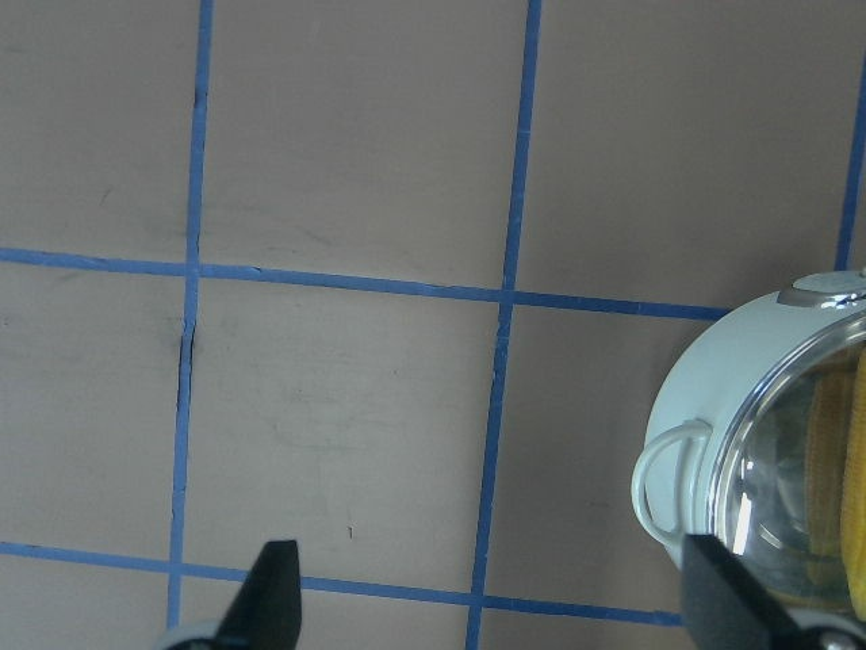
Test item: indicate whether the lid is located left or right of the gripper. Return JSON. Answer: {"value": "right"}
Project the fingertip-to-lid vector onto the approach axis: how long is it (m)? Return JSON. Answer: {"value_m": 0.27}
